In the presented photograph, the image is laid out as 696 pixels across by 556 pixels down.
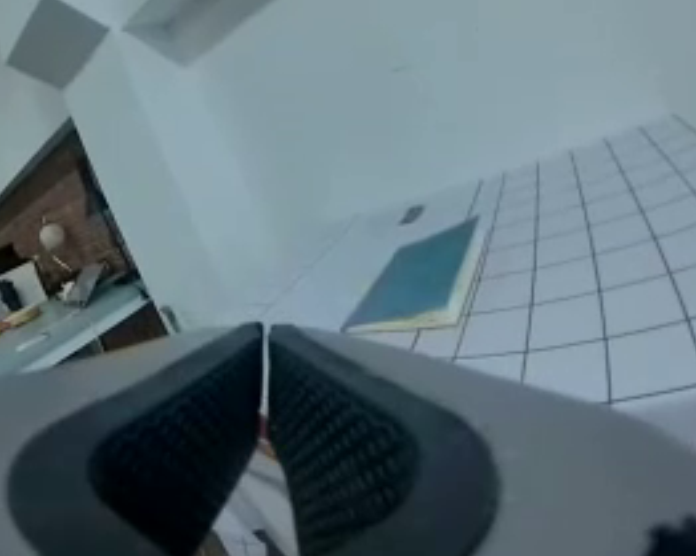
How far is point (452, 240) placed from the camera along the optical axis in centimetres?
62.0

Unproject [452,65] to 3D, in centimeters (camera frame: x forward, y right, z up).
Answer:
(71.9, 22.4, 40.2)

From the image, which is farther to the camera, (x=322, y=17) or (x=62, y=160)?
(x=62, y=160)

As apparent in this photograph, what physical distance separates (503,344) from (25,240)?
9.132ft

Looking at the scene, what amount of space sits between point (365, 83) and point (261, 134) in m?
0.326

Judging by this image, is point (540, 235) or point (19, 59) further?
point (19, 59)

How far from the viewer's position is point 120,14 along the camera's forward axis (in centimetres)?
77.0

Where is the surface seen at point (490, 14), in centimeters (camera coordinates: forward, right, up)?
(63.7, 29.1, 46.4)

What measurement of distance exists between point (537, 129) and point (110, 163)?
1.138 meters

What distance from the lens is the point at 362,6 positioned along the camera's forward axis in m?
0.707

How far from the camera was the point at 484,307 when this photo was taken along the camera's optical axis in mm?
457

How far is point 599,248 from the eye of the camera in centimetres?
44.0

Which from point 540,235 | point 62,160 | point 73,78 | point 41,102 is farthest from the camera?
point 62,160

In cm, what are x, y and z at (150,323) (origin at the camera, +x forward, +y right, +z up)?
(160.9, -80.3, -22.7)

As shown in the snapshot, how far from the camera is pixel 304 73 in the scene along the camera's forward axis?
84.0cm

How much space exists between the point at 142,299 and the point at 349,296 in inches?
37.35

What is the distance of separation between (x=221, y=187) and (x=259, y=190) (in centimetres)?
10.5

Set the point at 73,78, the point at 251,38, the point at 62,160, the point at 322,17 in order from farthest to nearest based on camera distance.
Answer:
the point at 62,160 > the point at 73,78 > the point at 251,38 > the point at 322,17

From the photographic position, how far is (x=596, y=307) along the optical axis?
1.211 feet

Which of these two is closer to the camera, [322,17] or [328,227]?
[322,17]

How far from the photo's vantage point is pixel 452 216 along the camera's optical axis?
728 millimetres

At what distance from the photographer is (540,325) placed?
38.9cm

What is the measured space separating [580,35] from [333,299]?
2.070 feet
